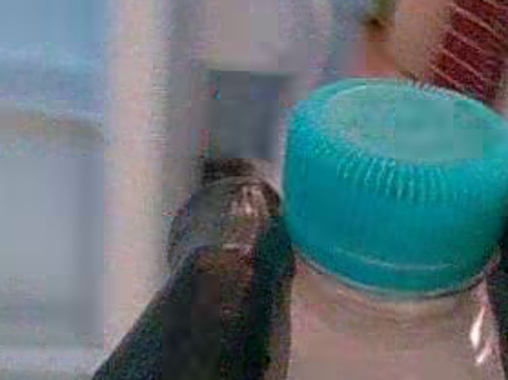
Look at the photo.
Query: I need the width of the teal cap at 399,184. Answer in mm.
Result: 27mm
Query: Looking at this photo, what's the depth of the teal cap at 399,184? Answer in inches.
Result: 3.2in
